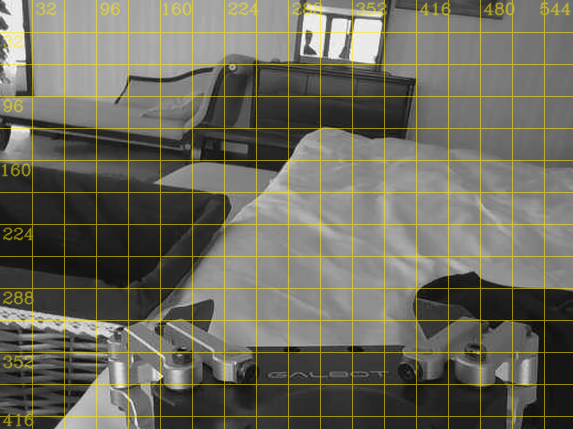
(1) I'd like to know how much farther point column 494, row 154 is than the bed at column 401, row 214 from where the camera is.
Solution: 2.68 metres.
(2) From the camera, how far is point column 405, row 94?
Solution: 3.01 metres.
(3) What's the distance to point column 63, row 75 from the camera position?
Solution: 3.75 metres.
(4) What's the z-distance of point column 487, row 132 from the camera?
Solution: 3.43 metres.
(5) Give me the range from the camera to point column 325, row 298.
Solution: 0.46 metres.
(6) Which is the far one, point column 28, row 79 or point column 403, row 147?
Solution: Point column 28, row 79.
